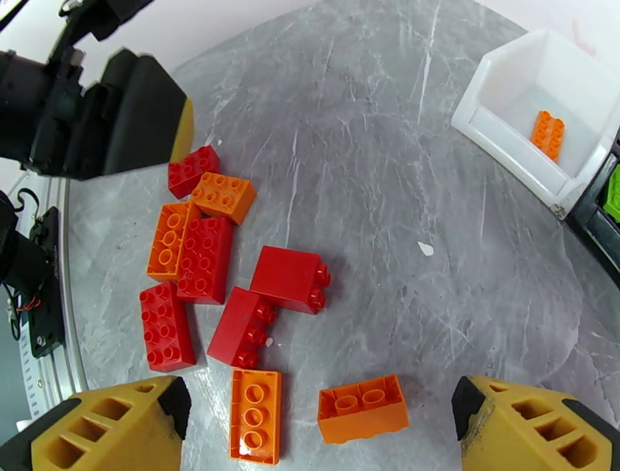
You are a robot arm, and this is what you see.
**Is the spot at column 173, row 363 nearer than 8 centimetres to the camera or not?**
Nope.

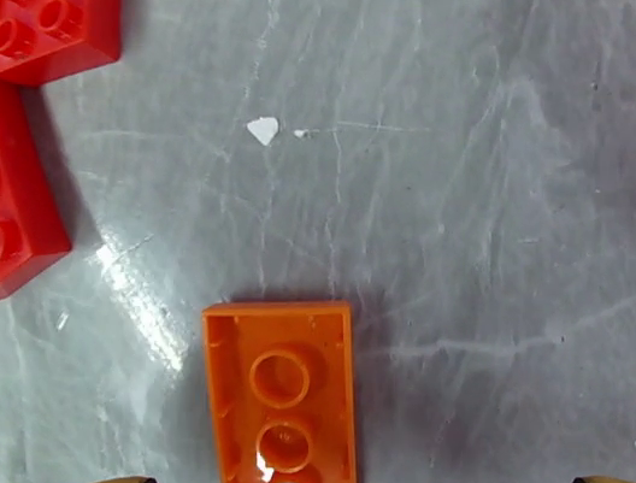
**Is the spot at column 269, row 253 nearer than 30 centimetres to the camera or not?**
Yep.

